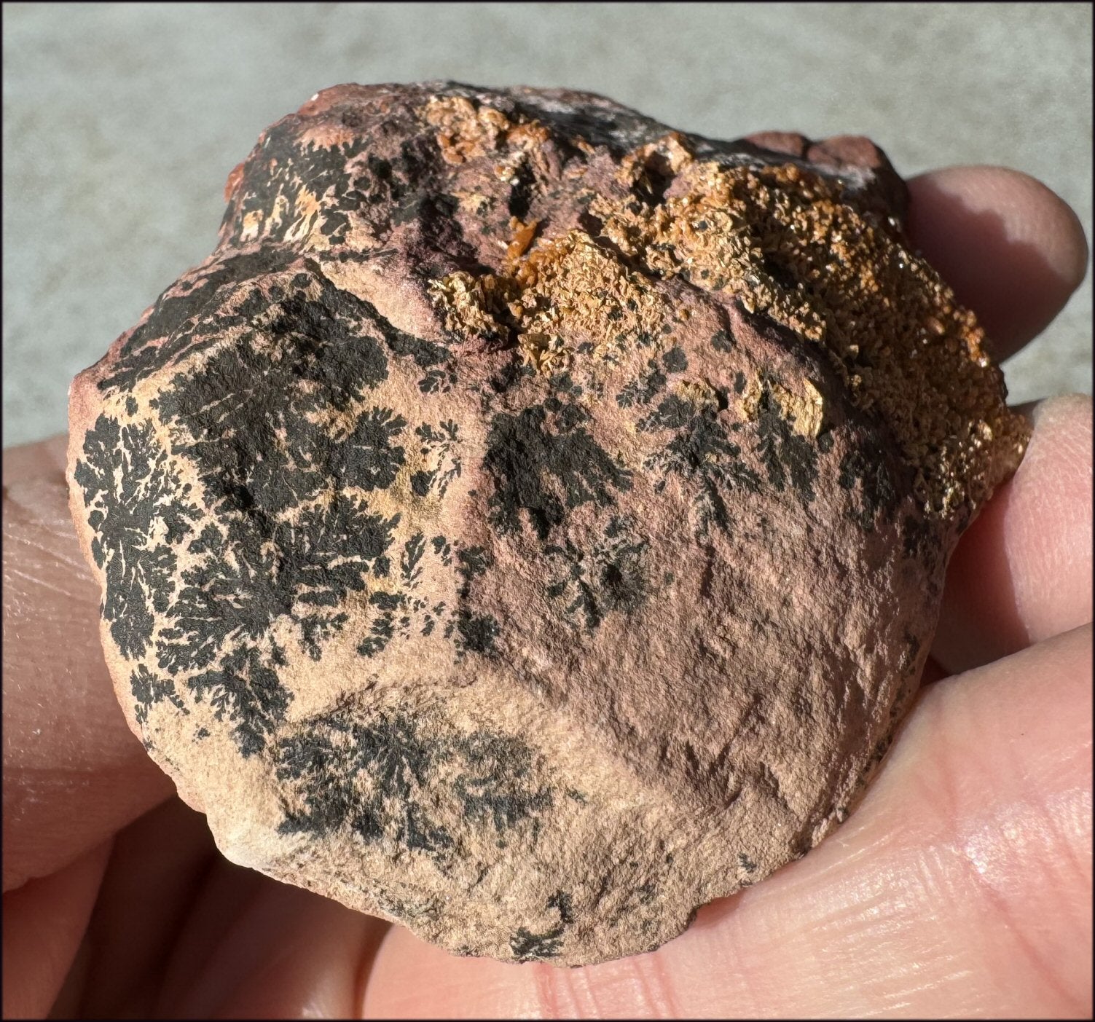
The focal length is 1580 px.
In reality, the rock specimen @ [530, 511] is 7.0cm wide.
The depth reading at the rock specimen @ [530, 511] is 11.7cm.
